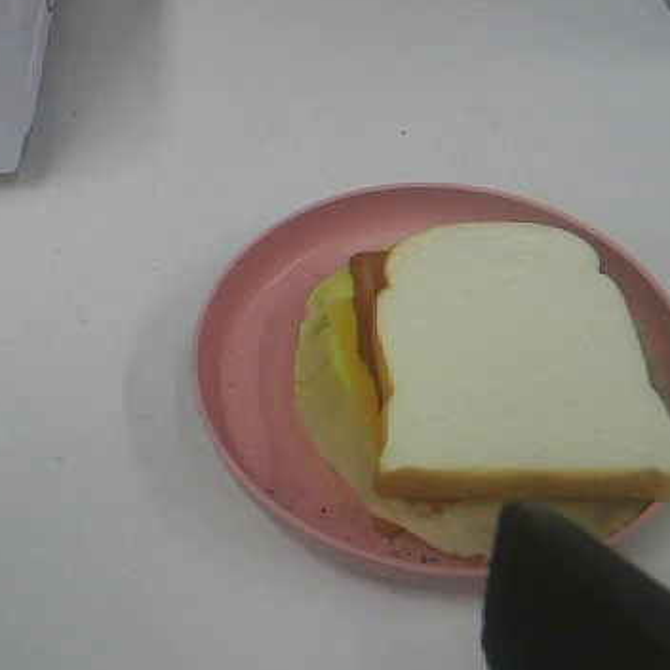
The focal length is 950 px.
Moving left or right — which one takes the gripper toward the sandwich near (518, 366)? -> Right
Could you work out how the round pink plate near (242, 356) must move to reach the sandwich near (518, 366), in terms of the camera's left/right, up/down and forward/back? Use mm. A rough figure will do. -> 106 millimeters right / 2 millimeters down / 65 millimeters back
